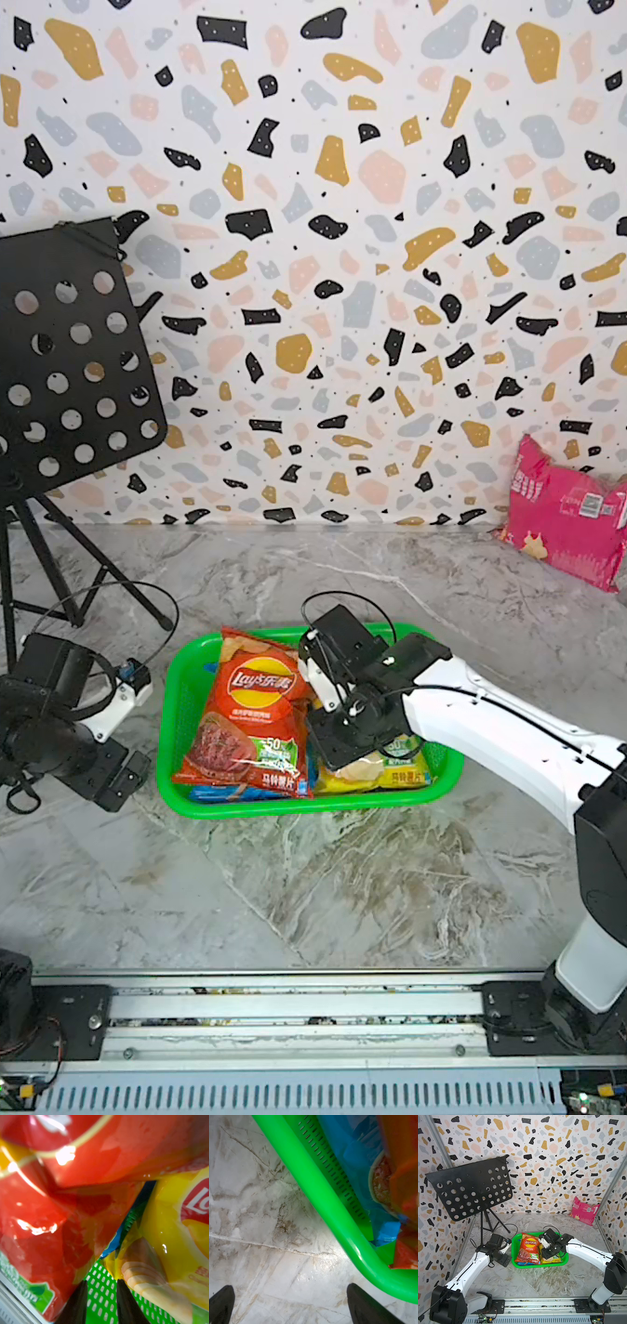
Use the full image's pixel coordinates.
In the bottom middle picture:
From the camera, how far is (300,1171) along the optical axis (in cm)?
7.8

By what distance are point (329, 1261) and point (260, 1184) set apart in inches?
5.98

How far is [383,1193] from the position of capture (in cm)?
11.7

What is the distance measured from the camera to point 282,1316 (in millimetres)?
188

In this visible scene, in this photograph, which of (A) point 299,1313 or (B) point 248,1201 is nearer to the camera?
(B) point 248,1201

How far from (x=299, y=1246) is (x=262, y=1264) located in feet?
0.216

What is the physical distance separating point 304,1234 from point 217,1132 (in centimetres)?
19.0

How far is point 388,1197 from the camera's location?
0.380 ft

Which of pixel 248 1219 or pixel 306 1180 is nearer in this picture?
pixel 306 1180

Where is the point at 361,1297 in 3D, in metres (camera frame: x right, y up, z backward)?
(0.030, -0.048, -0.083)

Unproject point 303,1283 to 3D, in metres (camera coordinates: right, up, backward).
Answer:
(-0.017, -0.097, -0.186)

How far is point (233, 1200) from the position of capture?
0.161m

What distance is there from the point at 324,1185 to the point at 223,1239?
0.181m

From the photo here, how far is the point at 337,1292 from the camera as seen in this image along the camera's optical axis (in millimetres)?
194

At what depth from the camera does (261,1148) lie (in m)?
0.159

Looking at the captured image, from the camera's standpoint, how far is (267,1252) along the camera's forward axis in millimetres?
175

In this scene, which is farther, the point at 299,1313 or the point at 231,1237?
the point at 299,1313
